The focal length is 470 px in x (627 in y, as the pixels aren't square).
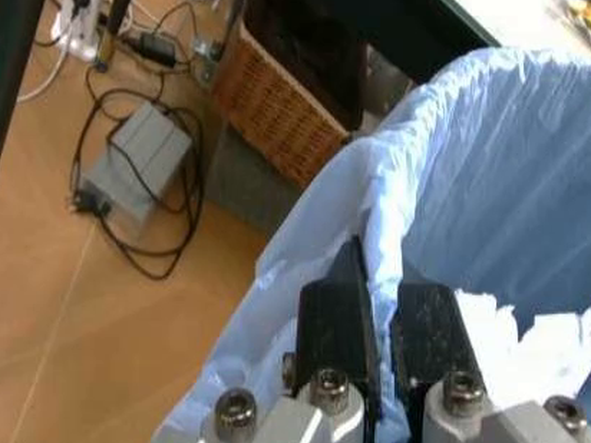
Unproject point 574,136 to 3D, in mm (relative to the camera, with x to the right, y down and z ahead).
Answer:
(125, -29, 201)

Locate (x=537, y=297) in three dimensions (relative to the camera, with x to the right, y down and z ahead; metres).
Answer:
(0.129, 0.030, 0.236)

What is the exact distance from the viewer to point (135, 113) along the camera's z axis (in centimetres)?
110.7

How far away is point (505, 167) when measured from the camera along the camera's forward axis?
0.671ft

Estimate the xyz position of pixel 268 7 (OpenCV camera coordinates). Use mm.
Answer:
(-59, -371, 1115)

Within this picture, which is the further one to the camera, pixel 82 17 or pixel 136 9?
pixel 136 9

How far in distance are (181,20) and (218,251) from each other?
591 mm

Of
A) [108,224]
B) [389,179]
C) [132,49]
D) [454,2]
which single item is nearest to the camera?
[389,179]

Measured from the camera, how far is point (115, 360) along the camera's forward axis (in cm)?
86.6

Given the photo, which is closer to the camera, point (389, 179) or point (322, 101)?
point (389, 179)

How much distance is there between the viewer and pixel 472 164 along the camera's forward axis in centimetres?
19.7

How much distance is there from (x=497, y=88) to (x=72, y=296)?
0.87 meters

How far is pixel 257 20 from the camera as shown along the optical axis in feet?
3.43

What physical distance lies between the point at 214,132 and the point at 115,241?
1.251ft

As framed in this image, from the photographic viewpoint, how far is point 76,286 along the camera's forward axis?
89.9 cm

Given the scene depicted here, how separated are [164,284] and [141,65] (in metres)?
0.49

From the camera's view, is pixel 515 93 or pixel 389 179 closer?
pixel 389 179

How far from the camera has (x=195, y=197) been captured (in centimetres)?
114.0

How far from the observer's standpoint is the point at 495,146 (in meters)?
0.20

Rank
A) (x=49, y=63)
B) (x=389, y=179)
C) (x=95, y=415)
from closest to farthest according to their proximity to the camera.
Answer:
(x=389, y=179)
(x=95, y=415)
(x=49, y=63)

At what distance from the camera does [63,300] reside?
0.87m

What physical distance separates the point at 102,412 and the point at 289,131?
23.21 inches

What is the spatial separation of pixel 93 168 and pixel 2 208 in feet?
0.56
